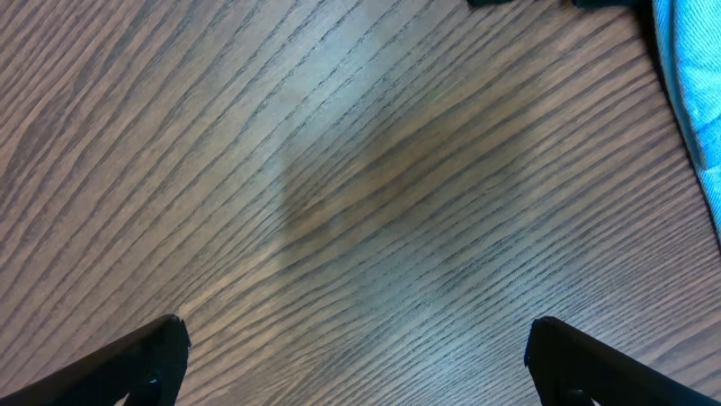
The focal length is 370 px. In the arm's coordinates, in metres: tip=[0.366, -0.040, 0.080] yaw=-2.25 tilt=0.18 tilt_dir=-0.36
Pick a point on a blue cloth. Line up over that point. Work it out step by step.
Blue cloth: pixel (694, 79)
Spot straight below the gripper: (368, 226)
Error right in the image ≈ 0.126 m
Error up in the image ≈ 0.068 m
Image right, in the arm's axes = (cos(yaw), sin(yaw)) = (cos(-2.25), sin(-2.25)) = (-0.628, -0.778)
Image up, in the arm's axes = (-sin(yaw), cos(yaw)) = (0.778, -0.628)
Move = error right * image right + error up * image up = 0.126 * (-0.628, -0.778) + 0.068 * (0.778, -0.628) = (-0.026, -0.141) m
New position = tip + move = (0.366, -0.040) + (-0.026, -0.141) = (0.340, -0.181) m
Length of the move = sqrt((-0.026)^2 + (-0.141)^2) = 0.143 m
Lined up before the move (within 0.02 m)? 0.143 >= 0.02, so no
